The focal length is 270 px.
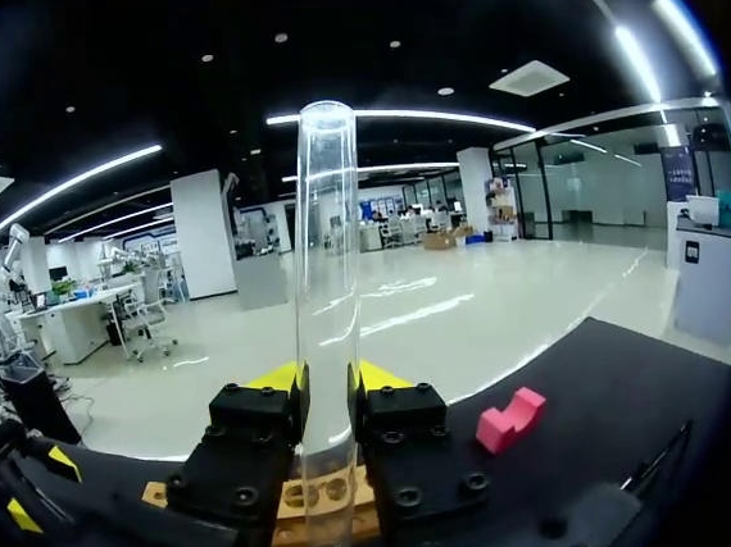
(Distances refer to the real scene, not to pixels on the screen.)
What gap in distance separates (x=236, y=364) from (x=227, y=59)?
10.439 ft

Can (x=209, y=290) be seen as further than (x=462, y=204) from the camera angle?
No

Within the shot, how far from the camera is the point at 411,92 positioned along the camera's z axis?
351.4 centimetres

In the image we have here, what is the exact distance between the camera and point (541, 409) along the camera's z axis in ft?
0.798

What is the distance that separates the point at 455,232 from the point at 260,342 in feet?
16.753

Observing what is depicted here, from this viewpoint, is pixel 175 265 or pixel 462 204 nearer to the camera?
pixel 175 265

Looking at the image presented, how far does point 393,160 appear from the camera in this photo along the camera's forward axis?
5571 mm

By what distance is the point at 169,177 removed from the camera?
3984 millimetres

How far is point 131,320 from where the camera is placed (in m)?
2.138

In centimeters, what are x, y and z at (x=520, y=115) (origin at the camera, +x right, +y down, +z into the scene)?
(320.3, -307.7, 410.4)

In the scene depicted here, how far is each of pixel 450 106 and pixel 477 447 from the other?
5.007m

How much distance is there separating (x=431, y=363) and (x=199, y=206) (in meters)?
4.619

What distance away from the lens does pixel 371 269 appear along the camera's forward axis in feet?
16.327

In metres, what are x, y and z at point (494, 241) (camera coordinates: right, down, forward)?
(3.065, -0.728, 5.884)

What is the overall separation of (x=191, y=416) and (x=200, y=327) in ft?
6.436

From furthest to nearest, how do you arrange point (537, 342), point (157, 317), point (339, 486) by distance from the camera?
1. point (157, 317)
2. point (537, 342)
3. point (339, 486)

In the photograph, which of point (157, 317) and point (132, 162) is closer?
point (157, 317)

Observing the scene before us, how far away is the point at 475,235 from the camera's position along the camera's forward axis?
6.082 m

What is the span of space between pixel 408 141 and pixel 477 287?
3731mm

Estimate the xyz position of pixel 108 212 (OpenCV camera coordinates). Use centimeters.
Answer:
(-575.9, -137.1, 393.0)

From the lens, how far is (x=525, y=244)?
5302mm

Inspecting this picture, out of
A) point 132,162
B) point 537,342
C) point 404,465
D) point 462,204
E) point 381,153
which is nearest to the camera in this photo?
point 404,465

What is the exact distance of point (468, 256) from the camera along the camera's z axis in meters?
4.988
